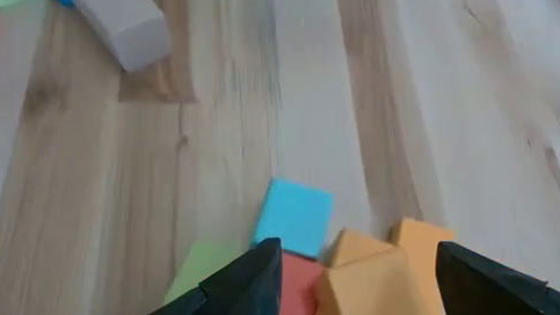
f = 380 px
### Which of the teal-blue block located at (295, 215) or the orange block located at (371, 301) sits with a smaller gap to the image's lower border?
the orange block

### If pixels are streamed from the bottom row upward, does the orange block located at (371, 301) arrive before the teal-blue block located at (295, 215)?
yes

